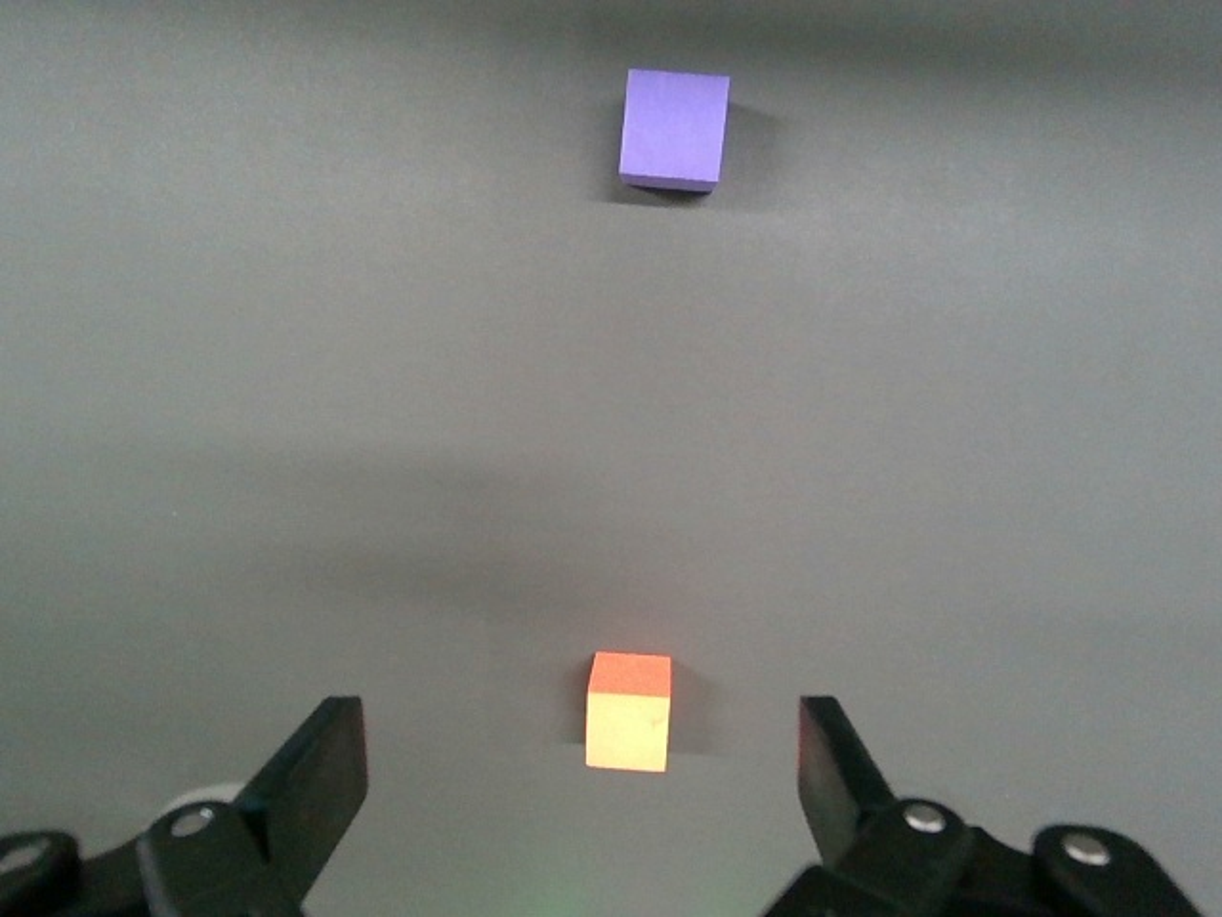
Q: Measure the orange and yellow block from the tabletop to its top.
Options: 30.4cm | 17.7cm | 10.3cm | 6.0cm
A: 6.0cm
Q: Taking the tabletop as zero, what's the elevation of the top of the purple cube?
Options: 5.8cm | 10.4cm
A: 5.8cm
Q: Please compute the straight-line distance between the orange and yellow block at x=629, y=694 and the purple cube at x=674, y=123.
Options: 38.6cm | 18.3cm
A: 38.6cm
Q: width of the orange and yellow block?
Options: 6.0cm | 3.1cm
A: 6.0cm
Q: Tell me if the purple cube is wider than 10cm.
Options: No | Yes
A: No
